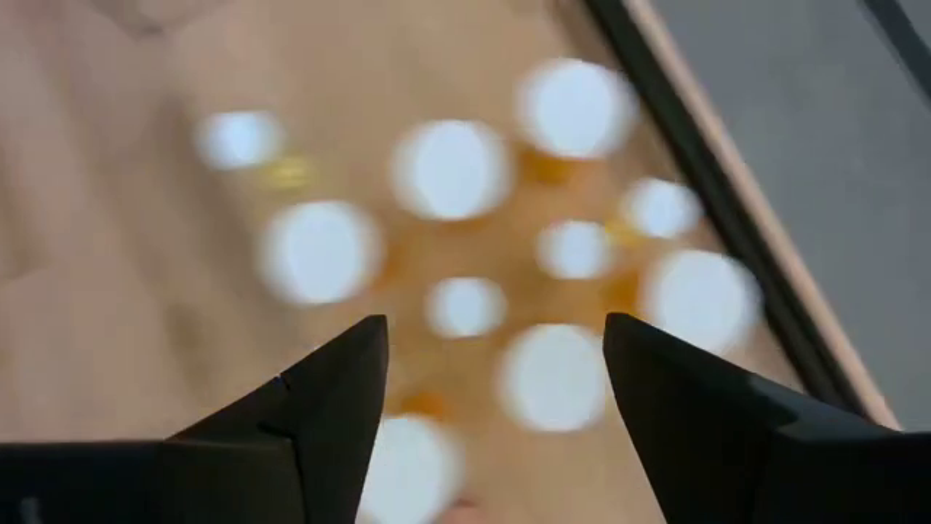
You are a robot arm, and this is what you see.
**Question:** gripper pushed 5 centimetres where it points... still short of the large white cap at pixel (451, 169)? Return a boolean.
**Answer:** True

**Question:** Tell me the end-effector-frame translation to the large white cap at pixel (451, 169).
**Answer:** Left 1.7 centimetres, up 2.1 centimetres, forward 11.0 centimetres

